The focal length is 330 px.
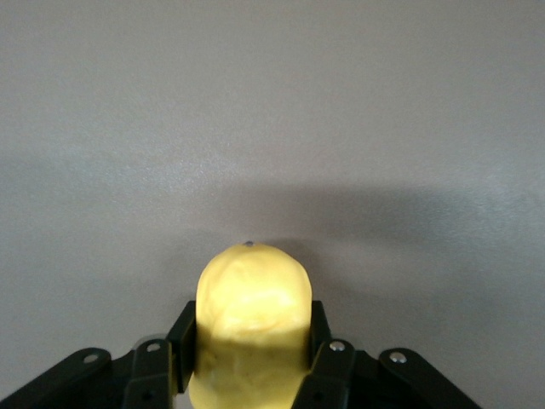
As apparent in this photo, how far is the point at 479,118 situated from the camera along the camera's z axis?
6.44 inches

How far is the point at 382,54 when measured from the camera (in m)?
0.16

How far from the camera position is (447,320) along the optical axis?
0.541 feet

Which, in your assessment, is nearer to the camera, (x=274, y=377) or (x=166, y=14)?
(x=274, y=377)

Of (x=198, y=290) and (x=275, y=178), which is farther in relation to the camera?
(x=275, y=178)

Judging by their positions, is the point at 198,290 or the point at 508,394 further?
the point at 508,394

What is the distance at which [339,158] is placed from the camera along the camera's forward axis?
0.541 ft

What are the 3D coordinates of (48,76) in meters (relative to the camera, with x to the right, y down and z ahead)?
(-0.118, -0.069, 0.171)

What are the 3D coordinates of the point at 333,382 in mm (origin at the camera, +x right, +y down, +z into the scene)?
(16, 48, 90)

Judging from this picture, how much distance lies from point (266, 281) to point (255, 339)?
2.2 cm

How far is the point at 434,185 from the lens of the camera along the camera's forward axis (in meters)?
0.17

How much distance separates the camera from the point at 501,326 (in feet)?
0.54

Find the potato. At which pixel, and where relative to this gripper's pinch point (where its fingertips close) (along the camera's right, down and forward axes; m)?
(251,324), offset (0.001, -0.019, -0.040)

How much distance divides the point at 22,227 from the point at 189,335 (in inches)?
4.55

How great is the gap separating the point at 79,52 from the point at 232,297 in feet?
0.49

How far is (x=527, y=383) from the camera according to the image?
16.2 cm

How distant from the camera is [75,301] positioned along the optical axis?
173 mm

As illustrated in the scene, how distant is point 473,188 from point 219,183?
0.421 ft
